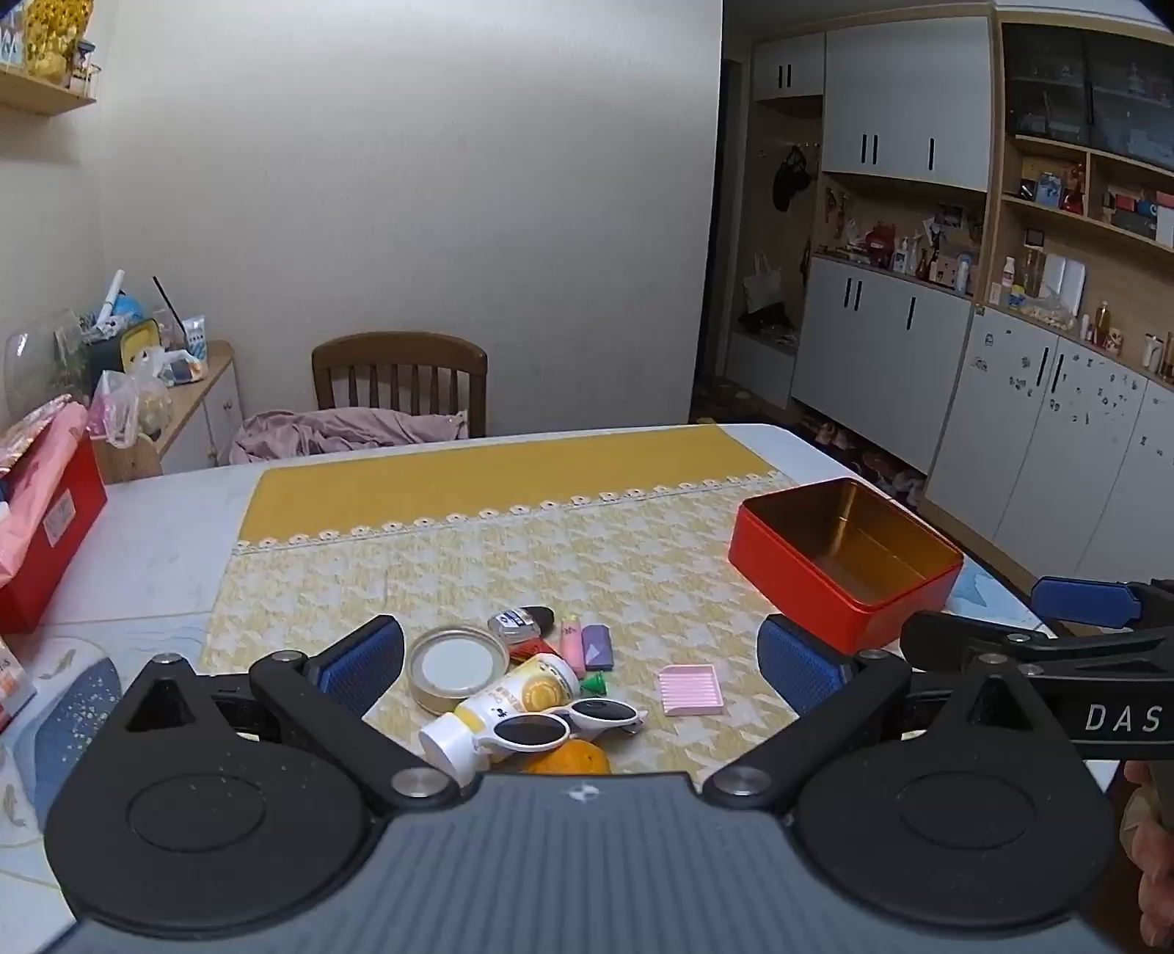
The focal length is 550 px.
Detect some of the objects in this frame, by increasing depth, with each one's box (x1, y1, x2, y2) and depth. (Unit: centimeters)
1. orange fruit: [523, 739, 611, 775]; 27.8 cm
2. white sunglasses: [475, 698, 648, 754]; 30.1 cm
3. white plastic bottle: [418, 653, 580, 787]; 33.8 cm
4. pink striped square: [657, 664, 724, 716]; 38.6 cm
5. pink tube: [559, 619, 586, 678]; 40.8 cm
6. red rectangular box: [729, 478, 963, 655]; 57.8 cm
7. pink cloth: [229, 407, 467, 464]; 97.5 cm
8. brown wooden chair: [312, 332, 487, 437]; 119.6 cm

